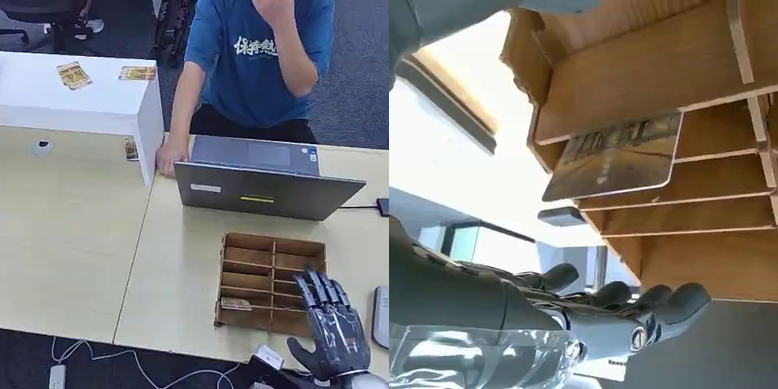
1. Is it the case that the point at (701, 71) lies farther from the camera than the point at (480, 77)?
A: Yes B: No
B
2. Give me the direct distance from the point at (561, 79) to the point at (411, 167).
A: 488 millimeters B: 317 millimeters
B
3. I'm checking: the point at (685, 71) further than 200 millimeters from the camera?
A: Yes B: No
B
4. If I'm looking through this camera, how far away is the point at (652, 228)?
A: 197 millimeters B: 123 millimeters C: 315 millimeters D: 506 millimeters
A
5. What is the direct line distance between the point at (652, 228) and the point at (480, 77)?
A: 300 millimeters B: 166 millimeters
B
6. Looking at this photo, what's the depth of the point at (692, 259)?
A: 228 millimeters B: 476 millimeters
A
